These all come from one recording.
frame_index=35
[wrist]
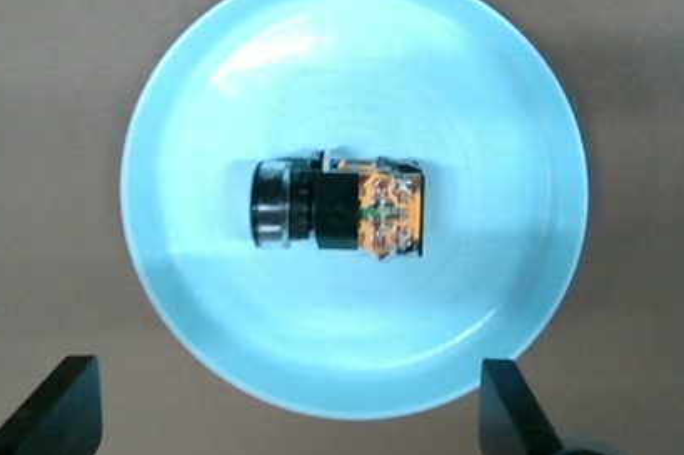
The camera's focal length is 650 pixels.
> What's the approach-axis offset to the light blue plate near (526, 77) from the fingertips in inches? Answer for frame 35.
3.7 inches
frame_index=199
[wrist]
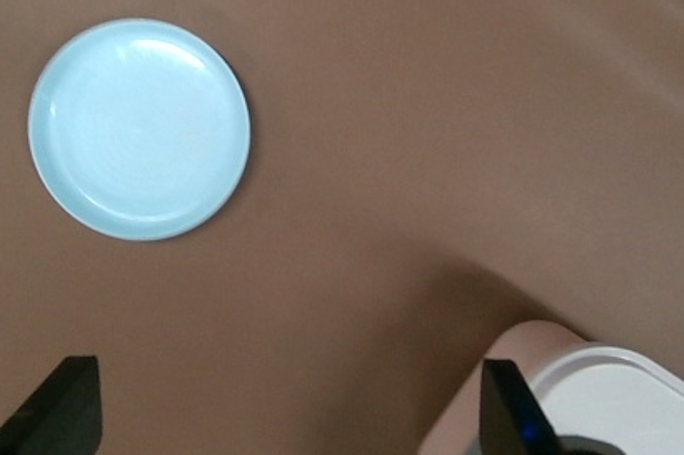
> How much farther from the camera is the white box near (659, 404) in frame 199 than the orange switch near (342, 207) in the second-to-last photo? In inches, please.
7.4 inches
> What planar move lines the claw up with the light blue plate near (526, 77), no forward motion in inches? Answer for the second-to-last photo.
right 3.4 inches, up 3.3 inches
